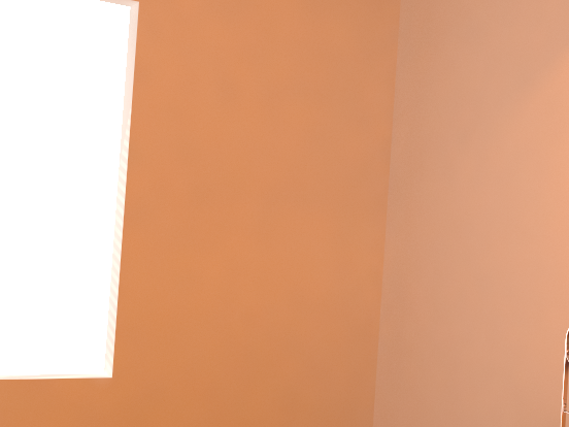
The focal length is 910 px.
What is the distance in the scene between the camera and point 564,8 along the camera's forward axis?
3030mm

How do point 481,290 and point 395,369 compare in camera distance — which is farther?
point 395,369

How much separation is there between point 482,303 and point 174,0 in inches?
62.5

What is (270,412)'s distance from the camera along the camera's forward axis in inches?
142

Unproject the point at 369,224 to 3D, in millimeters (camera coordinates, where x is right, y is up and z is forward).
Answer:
(358, -46, 3827)

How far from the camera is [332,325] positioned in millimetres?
3742

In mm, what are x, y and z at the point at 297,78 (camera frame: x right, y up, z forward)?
(53, 537, 3665)

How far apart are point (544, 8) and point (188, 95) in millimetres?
1325

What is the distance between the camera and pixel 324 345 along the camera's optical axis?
12.2 feet

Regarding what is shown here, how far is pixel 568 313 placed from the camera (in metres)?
2.90

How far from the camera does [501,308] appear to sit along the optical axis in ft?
10.5

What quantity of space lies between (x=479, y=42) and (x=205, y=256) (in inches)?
51.5

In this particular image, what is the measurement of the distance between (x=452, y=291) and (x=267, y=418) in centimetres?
88

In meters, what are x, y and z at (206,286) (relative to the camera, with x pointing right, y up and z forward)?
(-0.29, -0.28, 3.48)

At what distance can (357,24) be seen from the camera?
380 cm

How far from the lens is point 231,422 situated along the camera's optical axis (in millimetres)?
3529

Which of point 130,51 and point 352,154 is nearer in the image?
point 130,51

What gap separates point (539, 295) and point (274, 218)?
1.10 m

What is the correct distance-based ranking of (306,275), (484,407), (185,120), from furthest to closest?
(306,275) > (185,120) > (484,407)

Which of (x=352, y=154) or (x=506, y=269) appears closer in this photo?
(x=506, y=269)

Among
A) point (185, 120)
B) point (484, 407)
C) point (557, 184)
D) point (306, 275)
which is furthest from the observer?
point (306, 275)

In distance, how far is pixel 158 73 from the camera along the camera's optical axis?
11.1 feet

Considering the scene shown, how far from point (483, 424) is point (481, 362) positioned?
0.72ft
